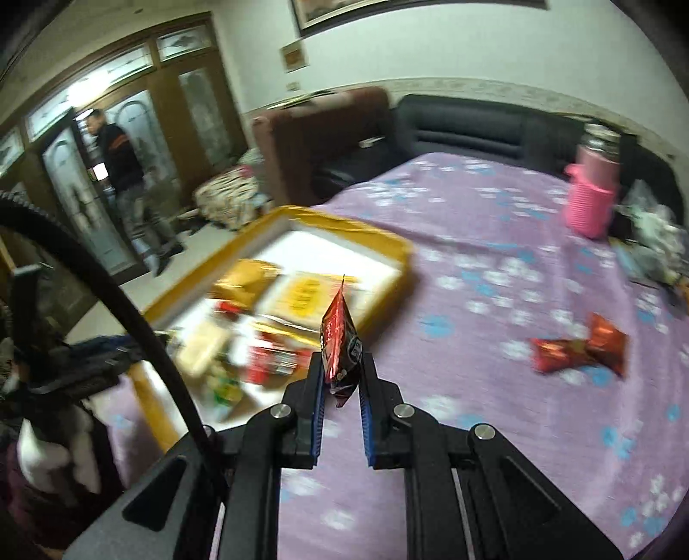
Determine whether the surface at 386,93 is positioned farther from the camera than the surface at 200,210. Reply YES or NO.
NO
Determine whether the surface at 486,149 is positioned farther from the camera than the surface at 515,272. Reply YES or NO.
YES
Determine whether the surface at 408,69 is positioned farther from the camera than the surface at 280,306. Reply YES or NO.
YES
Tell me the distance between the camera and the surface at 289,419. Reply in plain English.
In this image, the depth of the surface at 289,419 is roughly 7.4 cm.
